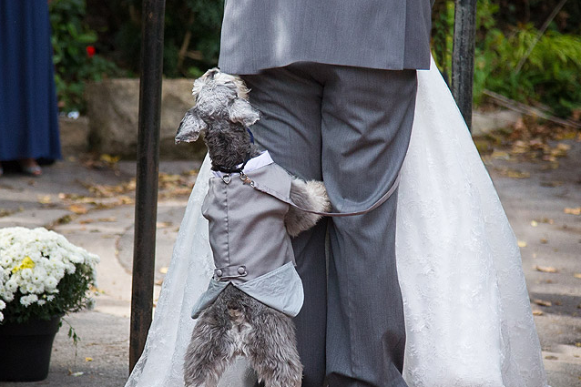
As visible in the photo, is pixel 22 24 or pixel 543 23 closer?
pixel 22 24

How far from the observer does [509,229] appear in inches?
273

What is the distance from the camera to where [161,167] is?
20.1 m

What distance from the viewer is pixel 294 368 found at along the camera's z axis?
581 centimetres

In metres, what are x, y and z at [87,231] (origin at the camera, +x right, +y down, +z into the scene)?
(-1.31, 0.25, 13.97)

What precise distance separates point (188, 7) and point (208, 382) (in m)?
17.5

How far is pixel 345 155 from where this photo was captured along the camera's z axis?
6.12m

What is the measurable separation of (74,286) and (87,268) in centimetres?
17

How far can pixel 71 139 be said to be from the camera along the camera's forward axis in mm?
20512

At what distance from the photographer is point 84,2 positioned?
76.2 ft

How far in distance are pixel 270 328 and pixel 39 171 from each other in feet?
39.6

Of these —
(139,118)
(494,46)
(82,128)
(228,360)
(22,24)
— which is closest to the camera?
(228,360)

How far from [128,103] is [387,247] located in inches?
541

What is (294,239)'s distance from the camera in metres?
6.30

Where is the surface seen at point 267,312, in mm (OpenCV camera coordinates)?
(-62, 320, 5782)

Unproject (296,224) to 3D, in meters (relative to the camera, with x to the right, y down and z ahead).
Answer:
(0.02, 0.09, 6.07)

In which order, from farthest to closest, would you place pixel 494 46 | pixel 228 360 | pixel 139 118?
pixel 494 46 > pixel 139 118 > pixel 228 360

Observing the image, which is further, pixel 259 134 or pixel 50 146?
pixel 50 146

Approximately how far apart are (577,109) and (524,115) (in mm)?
1057

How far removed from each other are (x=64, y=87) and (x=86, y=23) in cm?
264

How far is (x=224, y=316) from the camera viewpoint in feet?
19.1

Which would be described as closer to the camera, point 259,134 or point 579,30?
point 259,134

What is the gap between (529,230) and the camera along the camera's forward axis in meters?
15.2
